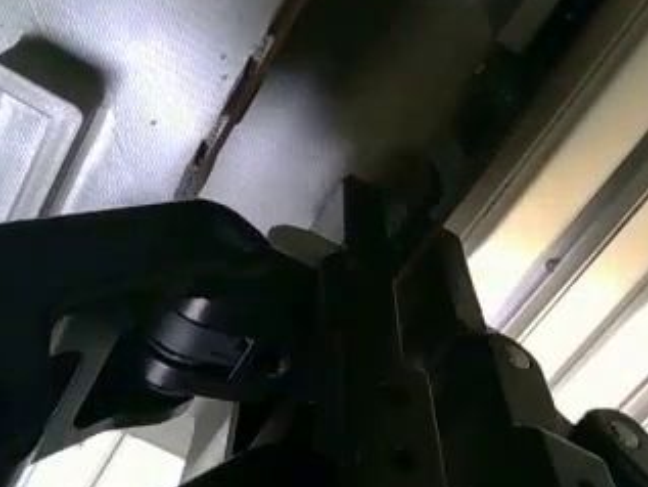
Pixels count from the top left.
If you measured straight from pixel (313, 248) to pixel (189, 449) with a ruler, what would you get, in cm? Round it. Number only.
8

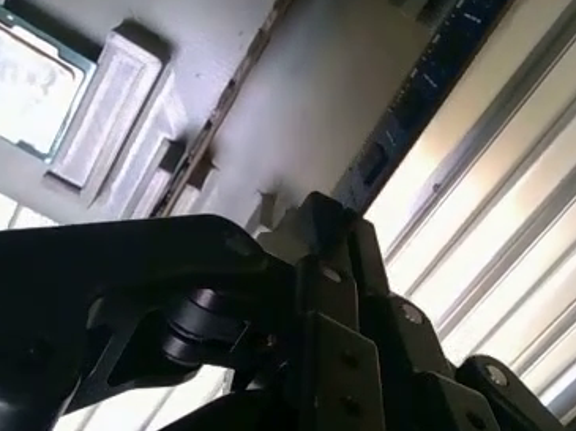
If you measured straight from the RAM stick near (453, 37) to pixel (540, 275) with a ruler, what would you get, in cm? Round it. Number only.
12

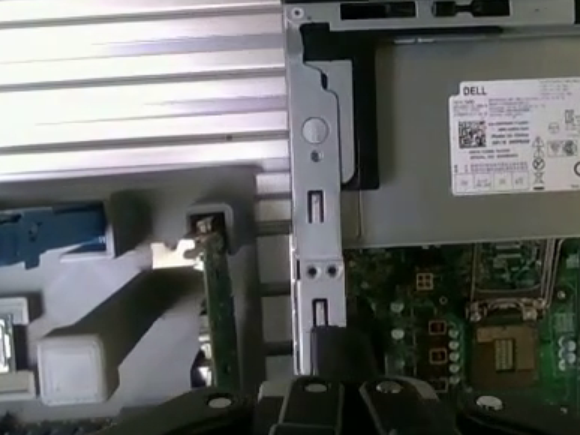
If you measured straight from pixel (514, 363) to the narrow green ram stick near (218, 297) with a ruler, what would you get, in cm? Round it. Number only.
20

